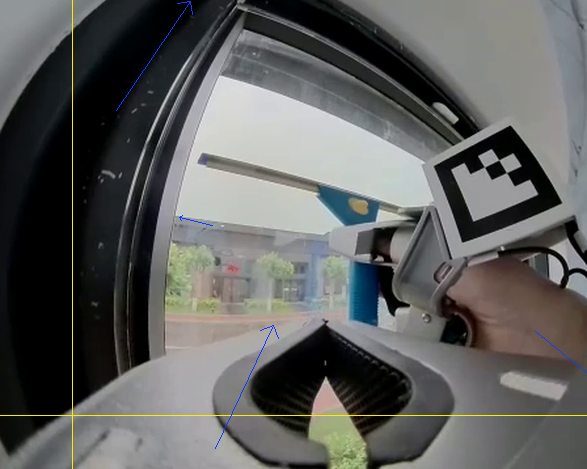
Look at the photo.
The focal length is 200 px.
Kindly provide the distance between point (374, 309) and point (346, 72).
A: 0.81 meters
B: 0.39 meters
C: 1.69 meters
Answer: B
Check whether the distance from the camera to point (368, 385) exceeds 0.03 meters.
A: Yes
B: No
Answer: A
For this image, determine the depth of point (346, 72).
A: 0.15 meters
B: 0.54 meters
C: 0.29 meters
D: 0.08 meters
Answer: C
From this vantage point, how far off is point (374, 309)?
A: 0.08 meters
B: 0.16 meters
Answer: B
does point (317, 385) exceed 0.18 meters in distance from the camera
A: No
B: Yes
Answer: A
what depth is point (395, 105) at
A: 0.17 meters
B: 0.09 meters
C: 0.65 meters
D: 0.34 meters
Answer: D
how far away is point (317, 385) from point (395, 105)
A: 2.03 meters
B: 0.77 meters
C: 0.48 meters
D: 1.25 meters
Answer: C
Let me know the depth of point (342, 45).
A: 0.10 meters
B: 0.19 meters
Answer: B
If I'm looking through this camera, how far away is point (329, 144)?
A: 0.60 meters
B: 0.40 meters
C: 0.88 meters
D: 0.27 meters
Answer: D
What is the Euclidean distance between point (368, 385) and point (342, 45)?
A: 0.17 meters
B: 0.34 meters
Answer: B
